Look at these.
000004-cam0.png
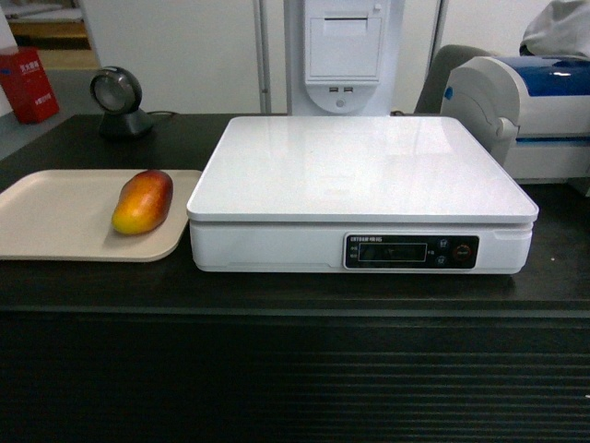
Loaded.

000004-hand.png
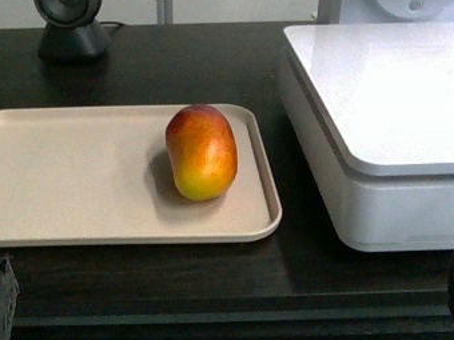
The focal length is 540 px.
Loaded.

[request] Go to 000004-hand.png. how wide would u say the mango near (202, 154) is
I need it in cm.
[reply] 5.7 cm
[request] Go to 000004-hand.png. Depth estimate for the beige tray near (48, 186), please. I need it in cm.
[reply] 48.5 cm
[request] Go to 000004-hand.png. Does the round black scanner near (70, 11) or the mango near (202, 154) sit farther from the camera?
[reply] The round black scanner
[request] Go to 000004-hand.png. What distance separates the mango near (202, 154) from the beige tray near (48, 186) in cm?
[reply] 14.7 cm
